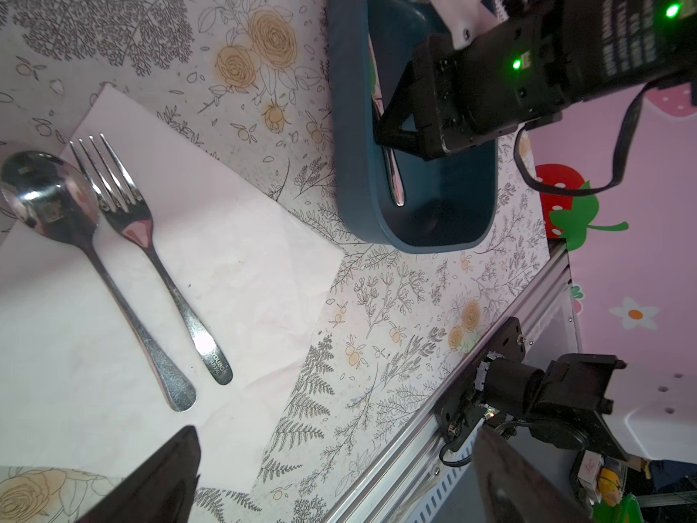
Camera-to-point at [63, 297] range? Answer: Looks like 0.161 m.
Give me the range from the camera to the point at [295, 507]. Answer: 0.249 m from the camera.
Quick check: how far is the point at [145, 457] from the point at [295, 507]? Answer: It comes to 0.136 m.
If I'm looking through this camera, how far away is the point at [85, 246]? Answer: 0.166 m or so.
From the camera, how far is the point at [425, 261]? Answer: The depth is 0.338 m.
